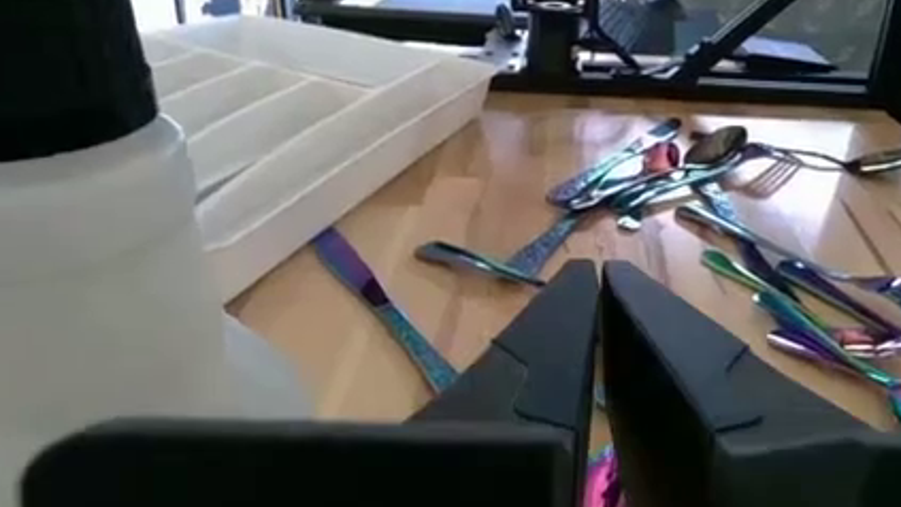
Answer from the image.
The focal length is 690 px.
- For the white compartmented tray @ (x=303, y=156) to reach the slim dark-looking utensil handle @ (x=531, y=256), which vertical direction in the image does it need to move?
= down
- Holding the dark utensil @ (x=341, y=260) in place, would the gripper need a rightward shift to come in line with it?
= No.
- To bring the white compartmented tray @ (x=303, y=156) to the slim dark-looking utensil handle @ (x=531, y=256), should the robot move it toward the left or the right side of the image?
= right
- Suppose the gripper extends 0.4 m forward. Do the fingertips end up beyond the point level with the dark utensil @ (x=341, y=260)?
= Yes.
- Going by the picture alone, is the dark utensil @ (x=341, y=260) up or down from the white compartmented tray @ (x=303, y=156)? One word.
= down
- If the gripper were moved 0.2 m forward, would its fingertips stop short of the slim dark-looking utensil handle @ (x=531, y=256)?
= Yes.
